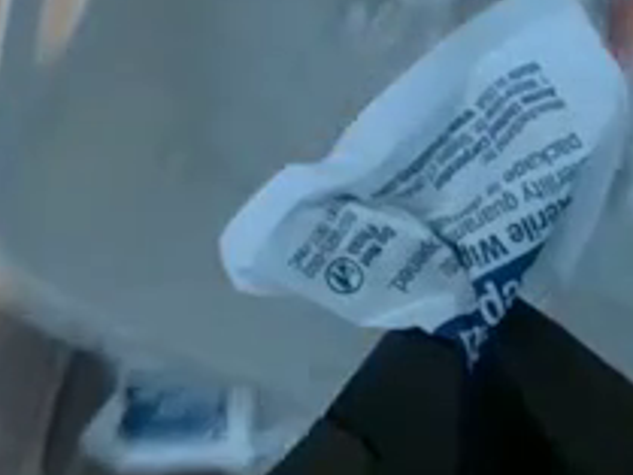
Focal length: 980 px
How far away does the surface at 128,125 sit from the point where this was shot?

24.0cm.

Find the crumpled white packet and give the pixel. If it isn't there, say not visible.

431,189

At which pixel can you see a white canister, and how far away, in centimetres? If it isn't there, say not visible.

not visible

